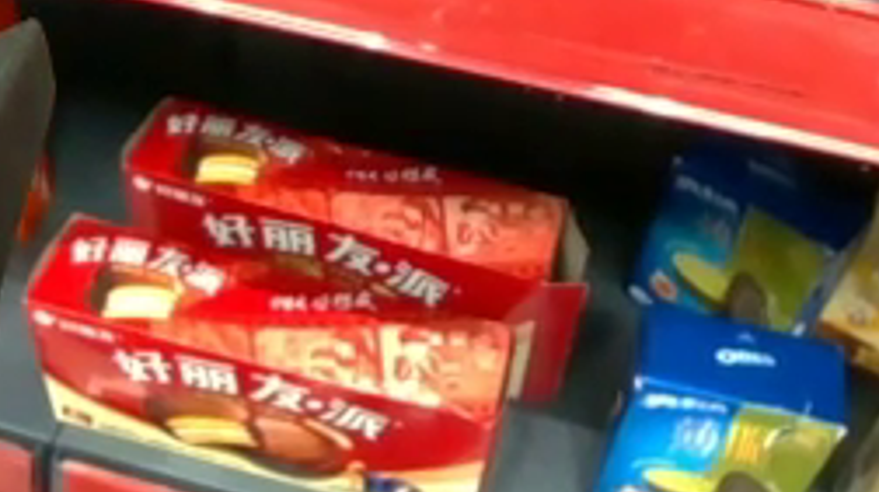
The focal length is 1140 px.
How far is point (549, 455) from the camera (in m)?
0.655
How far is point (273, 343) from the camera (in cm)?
54.6
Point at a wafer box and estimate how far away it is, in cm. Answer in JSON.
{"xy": [322, 389], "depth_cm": 54.4}
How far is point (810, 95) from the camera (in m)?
0.298
